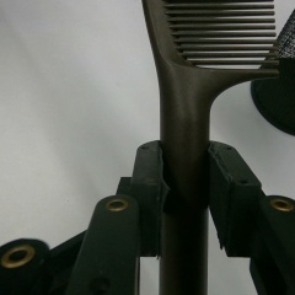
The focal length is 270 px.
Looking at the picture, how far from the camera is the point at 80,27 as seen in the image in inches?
9.99

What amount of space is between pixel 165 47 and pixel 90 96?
0.150 meters

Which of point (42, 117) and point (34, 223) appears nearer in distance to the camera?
point (34, 223)

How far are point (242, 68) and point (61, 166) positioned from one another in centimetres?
14.9

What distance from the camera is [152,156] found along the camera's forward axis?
0.266 ft

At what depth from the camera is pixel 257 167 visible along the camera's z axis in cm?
19.8

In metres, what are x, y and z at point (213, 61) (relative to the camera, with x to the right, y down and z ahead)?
(0.020, -0.026, 0.082)

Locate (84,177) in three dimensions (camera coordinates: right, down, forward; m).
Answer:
(-0.044, 0.021, 0.191)

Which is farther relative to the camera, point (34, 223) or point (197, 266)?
point (34, 223)

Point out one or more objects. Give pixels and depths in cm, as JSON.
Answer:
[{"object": "comb", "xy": [191, 92], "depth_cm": 8.0}]

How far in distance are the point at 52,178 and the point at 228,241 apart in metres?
0.147

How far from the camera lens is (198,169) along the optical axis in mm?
84

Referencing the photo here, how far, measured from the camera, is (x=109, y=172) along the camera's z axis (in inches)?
7.60

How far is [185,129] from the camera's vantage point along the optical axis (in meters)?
0.081

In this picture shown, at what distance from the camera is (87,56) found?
239 millimetres

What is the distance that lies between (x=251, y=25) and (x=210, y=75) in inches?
0.80

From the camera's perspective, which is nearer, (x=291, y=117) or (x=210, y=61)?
(x=210, y=61)

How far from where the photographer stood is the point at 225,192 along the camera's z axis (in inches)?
2.81
